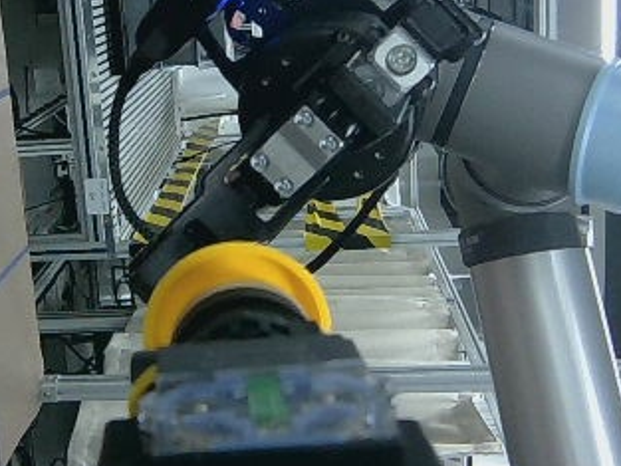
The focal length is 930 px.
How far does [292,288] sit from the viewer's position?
0.20 metres

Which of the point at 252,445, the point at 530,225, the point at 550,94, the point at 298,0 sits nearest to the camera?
the point at 252,445

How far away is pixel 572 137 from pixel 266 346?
33.7 cm

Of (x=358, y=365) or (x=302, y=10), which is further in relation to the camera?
(x=302, y=10)

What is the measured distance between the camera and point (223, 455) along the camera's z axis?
13.2cm

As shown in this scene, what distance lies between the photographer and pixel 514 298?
54.4 centimetres

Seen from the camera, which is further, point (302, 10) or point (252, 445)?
point (302, 10)

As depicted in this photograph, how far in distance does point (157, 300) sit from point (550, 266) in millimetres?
369

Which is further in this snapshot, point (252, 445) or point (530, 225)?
point (530, 225)

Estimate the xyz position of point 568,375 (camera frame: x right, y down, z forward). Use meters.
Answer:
(0.140, 0.077, 0.540)

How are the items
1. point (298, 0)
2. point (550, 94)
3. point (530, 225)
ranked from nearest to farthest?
point (298, 0)
point (550, 94)
point (530, 225)

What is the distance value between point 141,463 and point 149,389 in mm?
16

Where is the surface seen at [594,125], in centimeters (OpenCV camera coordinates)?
(13.3, -5.1, 45.4)

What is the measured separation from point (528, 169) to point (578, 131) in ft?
0.11

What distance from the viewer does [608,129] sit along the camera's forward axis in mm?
455

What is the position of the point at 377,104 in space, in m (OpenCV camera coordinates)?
(0.023, -0.045, 0.327)

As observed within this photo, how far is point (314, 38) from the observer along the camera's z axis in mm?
353

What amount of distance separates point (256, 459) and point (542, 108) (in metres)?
0.36

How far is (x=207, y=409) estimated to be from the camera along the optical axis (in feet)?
0.46

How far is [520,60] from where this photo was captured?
45.5 cm

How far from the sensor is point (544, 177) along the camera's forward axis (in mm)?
477

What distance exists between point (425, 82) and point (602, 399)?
0.28 meters

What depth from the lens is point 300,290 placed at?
205 millimetres
